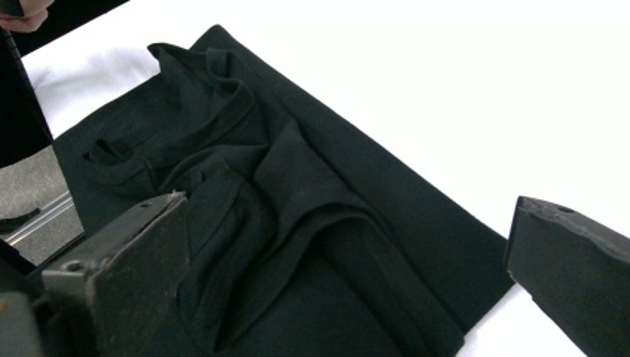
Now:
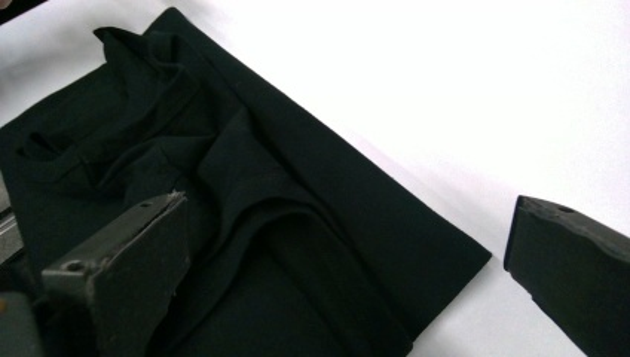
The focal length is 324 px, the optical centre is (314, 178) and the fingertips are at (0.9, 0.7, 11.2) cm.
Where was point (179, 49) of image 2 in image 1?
[232, 65]
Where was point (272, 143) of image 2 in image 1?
[321, 153]
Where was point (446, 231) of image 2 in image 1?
[489, 237]
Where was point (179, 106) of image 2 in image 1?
[237, 117]
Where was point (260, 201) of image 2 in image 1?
[321, 206]
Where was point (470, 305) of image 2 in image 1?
[516, 306]
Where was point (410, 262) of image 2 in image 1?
[457, 265]
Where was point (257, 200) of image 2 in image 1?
[318, 205]
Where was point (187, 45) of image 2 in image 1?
[239, 61]
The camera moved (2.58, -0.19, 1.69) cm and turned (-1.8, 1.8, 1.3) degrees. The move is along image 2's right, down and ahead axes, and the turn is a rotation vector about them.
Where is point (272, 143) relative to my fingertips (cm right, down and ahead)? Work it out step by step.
In image 1: (321, 153)
Lens distortion: small
With the camera's turn undone = (321, 153) rotated by (1.8, -1.8, -1.3) degrees = (310, 143)
Shift in x = 310 - 272 = 38 px
Pixels from centre = 310 - 314 = -4 px
Depth = (focal length × move right - pixels from centre × move ahead) / shift = (324 × 2.58 - (-4) × 1.69) / 38 = (835.92 - (-6.76)) / 38 = 842.68 / 38 = 22.2 cm
Right of the camera = (x - centre x) × depth / focal length = (272 - 314) × 22.2 / 324 = -2.9 cm
Down from the camera = (y - centre y) × depth / focal length = (143 - 178) × 22.2 / 324 = -2.4 cm
From the fingertips = (right, down, depth) - fingertips = (-2.9, -2.4, 22.2) - (0.9, 0.7, 11.2) = (-3.8, -3.1, 11.0) cm
Between the fingers? no
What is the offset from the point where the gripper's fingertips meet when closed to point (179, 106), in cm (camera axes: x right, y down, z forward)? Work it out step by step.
In image 1: (237, 117)
Lens distortion: small
With the camera's turn undone = (237, 117) rotated by (1.8, -1.8, -1.3) degrees = (224, 108)
Shift in x = 224 - 179 = 45 px
Pixels from centre = 224 - 314 = -90 px
Depth = (focal length × move right - pixels from centre × move ahead) / shift = (324 × 2.58 - (-90) × 1.69) / 45 = (835.92 - (-152.1)) / 45 = 988.02 / 45 = 22.0 cm
Right of the camera = (x - centre x) × depth / focal length = (179 - 314) × 22.0 / 324 = -9.2 cm
Down from the camera = (y - centre y) × depth / focal length = (106 - 178) × 22.0 / 324 = -4.9 cm
From the fingertips = (right, down, depth) - fingertips = (-9.2, -4.9, 22.0) - (0.9, 0.7, 11.2) = (-10.1, -5.6, 10.8) cm
Between the fingers? no
